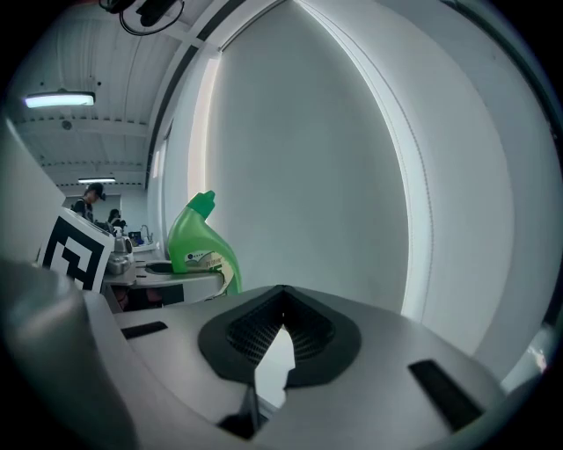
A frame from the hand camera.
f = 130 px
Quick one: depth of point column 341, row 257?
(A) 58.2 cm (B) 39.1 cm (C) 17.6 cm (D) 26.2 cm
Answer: D
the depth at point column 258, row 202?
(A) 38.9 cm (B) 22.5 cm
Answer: A
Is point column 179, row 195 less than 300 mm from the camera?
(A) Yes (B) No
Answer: B
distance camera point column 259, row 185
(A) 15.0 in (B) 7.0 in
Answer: A
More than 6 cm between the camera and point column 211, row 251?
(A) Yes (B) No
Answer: A
